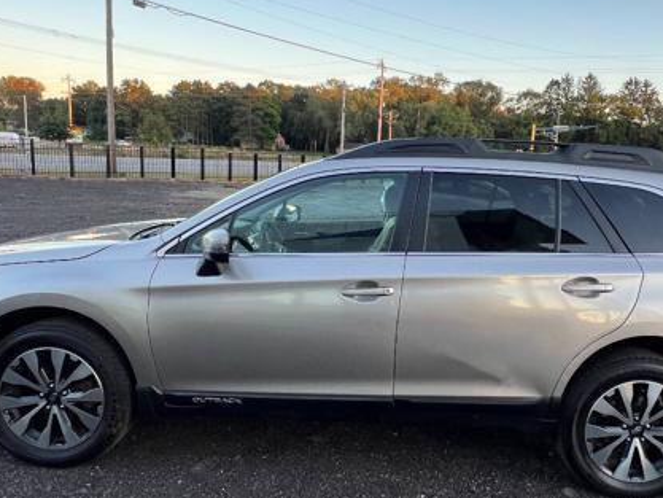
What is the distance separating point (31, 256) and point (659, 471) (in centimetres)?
342

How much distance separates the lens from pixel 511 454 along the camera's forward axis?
3.21 metres

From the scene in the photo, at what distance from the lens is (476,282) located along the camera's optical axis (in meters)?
2.63

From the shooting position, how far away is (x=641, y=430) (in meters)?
2.70

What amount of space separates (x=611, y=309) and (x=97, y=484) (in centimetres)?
268

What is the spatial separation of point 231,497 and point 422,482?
97 centimetres

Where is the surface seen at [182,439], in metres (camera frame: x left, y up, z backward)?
(0.86, -1.10, -3.34)

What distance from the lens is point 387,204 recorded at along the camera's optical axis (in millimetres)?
2931

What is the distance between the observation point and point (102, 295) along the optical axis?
9.38ft

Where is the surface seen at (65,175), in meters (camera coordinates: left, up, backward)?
(10.46, 2.93, -22.73)

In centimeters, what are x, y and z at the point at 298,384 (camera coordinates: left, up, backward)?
(16, -67, -283)

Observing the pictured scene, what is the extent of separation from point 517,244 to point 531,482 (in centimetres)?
129

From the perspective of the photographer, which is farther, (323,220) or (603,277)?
(323,220)

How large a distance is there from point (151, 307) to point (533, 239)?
1.94m

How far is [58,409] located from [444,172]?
7.69 feet

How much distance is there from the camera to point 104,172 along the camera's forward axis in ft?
79.2

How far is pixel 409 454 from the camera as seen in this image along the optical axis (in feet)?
10.5

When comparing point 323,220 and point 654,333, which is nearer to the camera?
point 654,333

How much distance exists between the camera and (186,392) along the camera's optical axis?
2934 mm

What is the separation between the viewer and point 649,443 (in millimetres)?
2719
